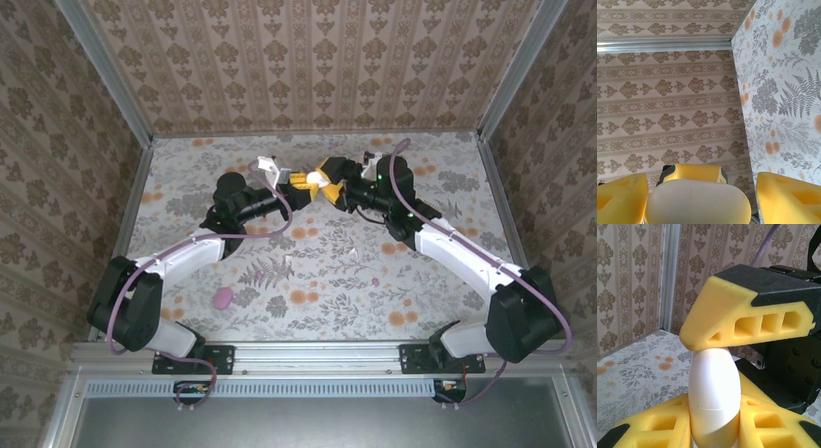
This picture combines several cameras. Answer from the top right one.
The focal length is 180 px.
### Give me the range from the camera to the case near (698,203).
8.1 cm

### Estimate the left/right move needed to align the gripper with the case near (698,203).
left: 0.2 cm

